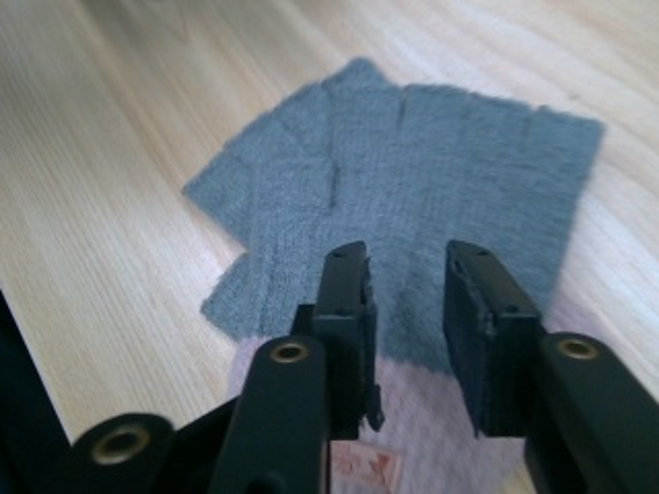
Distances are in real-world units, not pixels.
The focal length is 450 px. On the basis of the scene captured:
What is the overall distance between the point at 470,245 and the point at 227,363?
0.356 ft

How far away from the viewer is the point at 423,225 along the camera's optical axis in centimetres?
14.1

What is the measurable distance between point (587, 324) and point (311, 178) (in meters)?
0.109

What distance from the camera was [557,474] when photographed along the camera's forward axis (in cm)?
6.1

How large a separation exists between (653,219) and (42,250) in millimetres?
241

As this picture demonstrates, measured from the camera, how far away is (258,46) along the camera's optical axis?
0.665 feet

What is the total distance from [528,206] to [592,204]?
35mm

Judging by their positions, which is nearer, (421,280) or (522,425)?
(522,425)

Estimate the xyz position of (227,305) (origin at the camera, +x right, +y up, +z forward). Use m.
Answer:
(-0.037, -0.022, 0.168)

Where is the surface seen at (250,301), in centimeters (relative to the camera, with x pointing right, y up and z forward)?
(-2.6, -1.8, 15.4)

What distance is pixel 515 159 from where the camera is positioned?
144 mm

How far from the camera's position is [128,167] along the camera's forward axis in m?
0.200

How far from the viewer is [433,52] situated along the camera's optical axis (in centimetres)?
18.4

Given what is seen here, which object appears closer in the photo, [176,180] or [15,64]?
[176,180]

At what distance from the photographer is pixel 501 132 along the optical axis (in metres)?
0.149

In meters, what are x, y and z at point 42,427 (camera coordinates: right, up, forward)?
(-0.122, -0.077, 0.201)

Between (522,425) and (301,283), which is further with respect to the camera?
(301,283)

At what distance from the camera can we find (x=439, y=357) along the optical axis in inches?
4.29

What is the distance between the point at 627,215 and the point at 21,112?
0.264 m

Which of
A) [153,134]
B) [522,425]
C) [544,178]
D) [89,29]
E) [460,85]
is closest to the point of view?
[522,425]

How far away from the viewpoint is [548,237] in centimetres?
13.4

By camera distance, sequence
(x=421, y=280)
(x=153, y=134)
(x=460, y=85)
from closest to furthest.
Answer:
(x=421, y=280), (x=460, y=85), (x=153, y=134)

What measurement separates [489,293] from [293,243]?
8.9 cm
